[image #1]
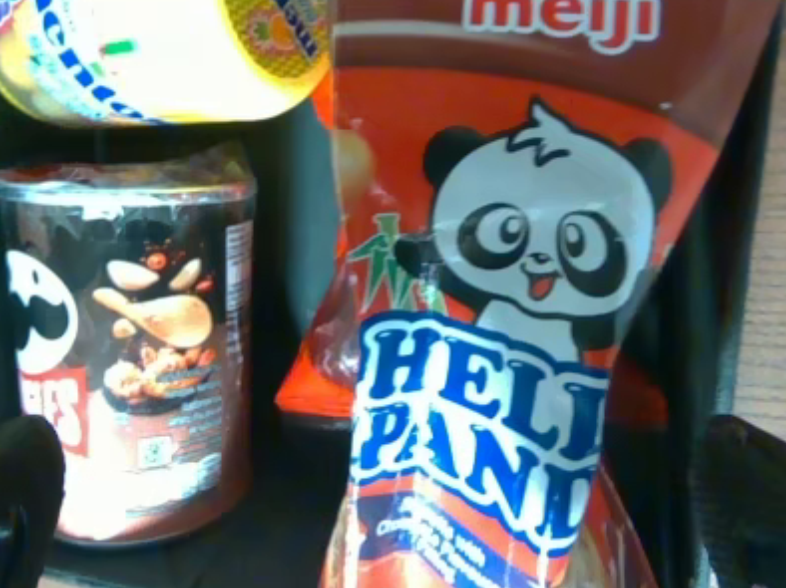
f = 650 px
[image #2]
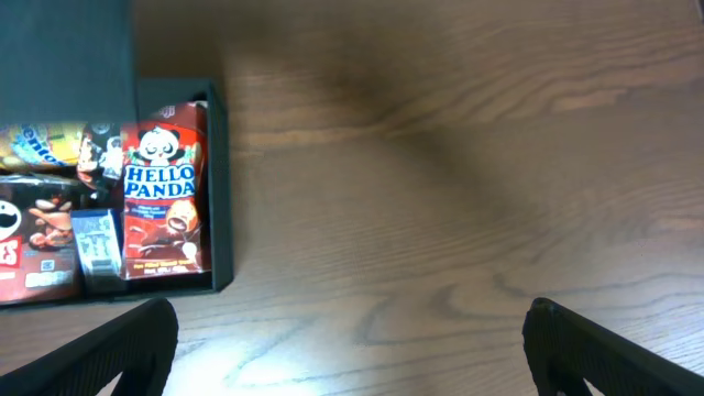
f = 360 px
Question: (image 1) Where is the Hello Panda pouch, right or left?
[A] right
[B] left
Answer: A

